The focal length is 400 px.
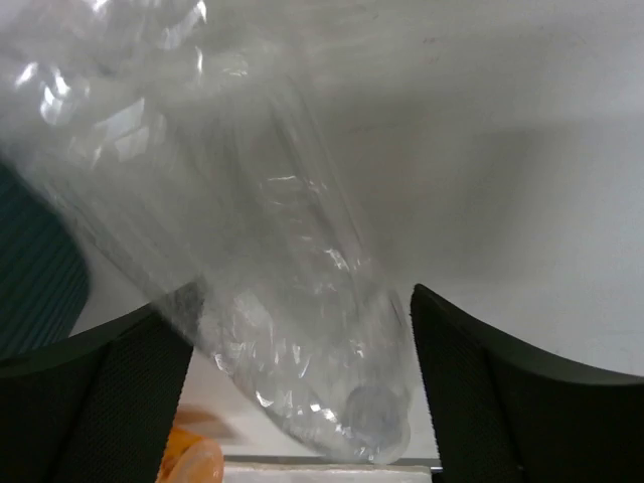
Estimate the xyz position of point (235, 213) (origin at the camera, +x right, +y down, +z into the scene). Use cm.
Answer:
(-3.3, -1.3, 15.1)

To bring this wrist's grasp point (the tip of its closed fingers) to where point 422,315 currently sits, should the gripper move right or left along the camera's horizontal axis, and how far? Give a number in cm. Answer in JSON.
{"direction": "right", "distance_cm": 4.0}

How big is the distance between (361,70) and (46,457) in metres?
0.11

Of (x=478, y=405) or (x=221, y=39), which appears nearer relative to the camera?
(x=478, y=405)

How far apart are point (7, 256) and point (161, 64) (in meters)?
0.09

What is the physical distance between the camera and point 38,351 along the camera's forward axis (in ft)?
0.26

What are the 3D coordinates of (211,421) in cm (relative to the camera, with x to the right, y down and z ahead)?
(-8.6, 13.5, 30.5)

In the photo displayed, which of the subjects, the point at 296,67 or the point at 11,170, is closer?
the point at 296,67

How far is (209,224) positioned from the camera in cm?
15.7

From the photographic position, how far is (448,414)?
0.11 m

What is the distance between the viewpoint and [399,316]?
184 millimetres

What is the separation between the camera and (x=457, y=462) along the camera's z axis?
99 mm

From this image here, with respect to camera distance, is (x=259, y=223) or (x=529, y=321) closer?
(x=259, y=223)

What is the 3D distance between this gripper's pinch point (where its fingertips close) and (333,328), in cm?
4.7

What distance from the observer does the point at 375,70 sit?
0.357 feet

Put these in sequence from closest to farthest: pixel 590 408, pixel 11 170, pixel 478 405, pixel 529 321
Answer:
pixel 590 408 < pixel 478 405 < pixel 11 170 < pixel 529 321

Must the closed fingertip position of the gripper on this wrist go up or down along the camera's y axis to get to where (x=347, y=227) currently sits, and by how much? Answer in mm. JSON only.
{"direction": "up", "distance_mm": 24}

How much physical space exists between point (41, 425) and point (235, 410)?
0.778 ft

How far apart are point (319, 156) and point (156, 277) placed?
0.339 ft

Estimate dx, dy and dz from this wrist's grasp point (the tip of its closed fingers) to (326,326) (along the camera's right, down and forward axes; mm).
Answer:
(8, 21, 39)

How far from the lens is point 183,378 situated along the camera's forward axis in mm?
134

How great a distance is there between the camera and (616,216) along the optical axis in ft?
0.44

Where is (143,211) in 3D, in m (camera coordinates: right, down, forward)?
(-0.071, -0.014, 0.156)

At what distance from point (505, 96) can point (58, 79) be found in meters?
0.14

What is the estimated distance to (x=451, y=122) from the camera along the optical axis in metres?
0.12

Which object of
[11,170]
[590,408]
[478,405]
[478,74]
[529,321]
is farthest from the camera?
[529,321]

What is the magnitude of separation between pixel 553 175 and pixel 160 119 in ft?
0.42
